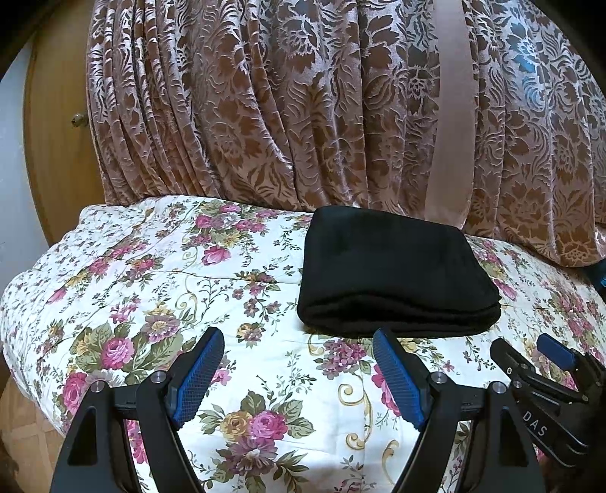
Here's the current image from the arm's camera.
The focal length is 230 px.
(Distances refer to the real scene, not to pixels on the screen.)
1. How much distance lies between point column 275, row 88 and point column 394, row 332, point to point?
Roughly 20.0 in.
2. From where this photo was taken, how far away is point column 186, row 437?
Roughly 5.9 in.
3. Give me the depth of point column 275, row 88.
Roughly 15.5 in.
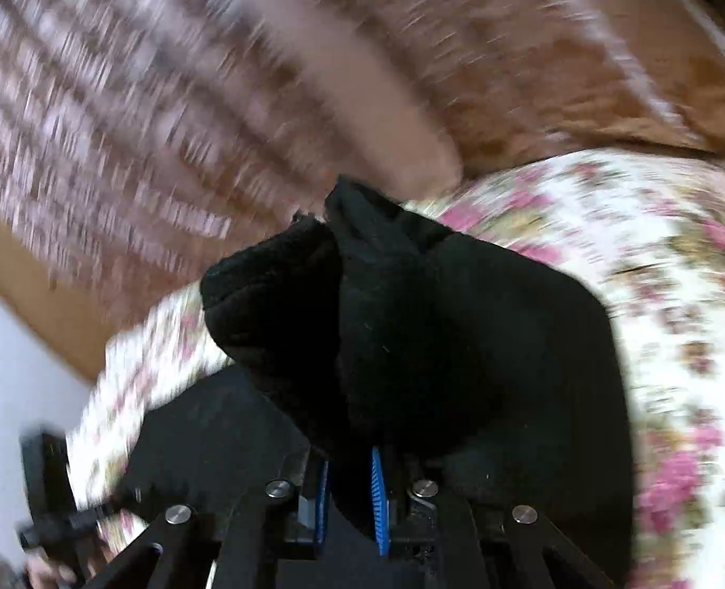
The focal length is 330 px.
4. How much distance lies between point column 582, row 177 and point column 354, row 132, point to point?
Roughly 13.2 in.
5. From where this photo was taken, how far away is point column 289, row 92?
Roughly 16.3 in.
6. Give me the depth of point column 240, row 383.
Roughly 13.2 in.
